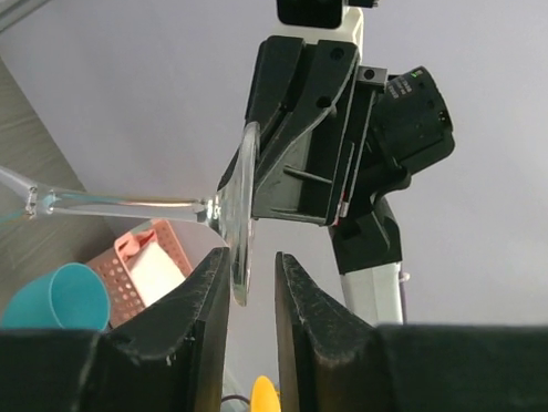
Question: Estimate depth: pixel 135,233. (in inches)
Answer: 30.2 inches.

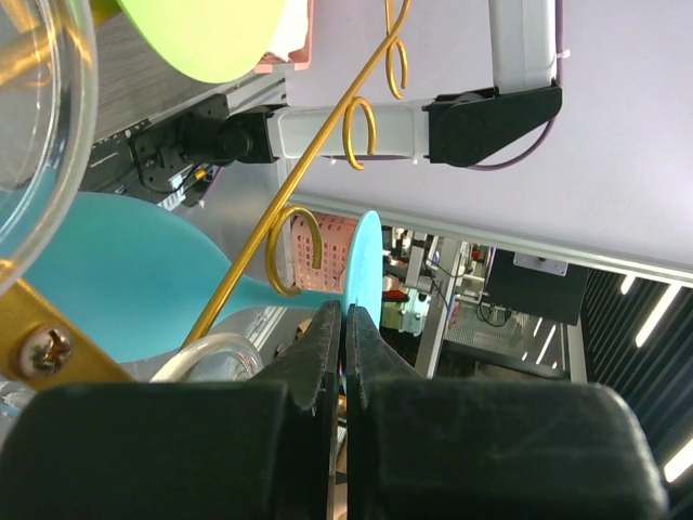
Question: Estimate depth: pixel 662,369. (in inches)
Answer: 134.3 inches.

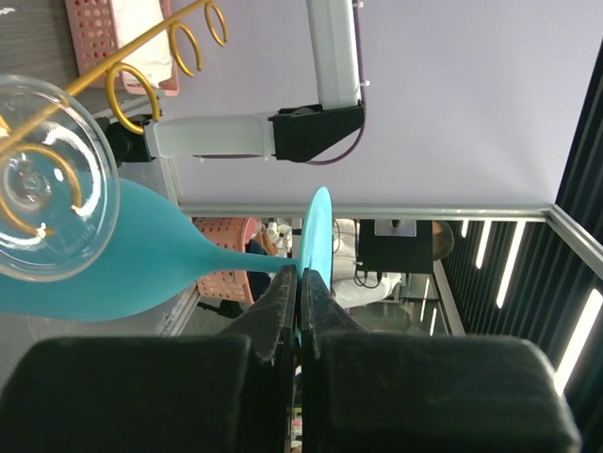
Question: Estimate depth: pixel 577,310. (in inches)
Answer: 107.9 inches.

